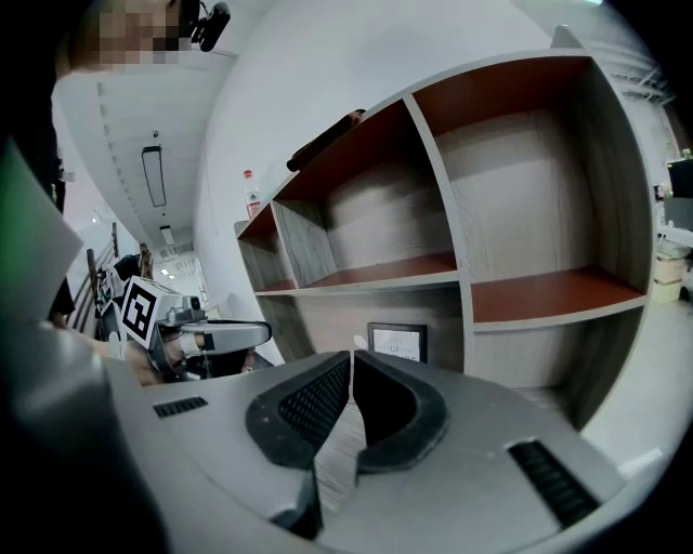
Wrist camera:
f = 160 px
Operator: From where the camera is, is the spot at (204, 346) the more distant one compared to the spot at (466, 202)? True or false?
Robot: false
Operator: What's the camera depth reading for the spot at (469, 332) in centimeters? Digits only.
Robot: 16
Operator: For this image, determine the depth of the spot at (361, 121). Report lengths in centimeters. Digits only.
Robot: 16
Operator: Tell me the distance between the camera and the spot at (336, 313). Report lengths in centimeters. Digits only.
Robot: 51
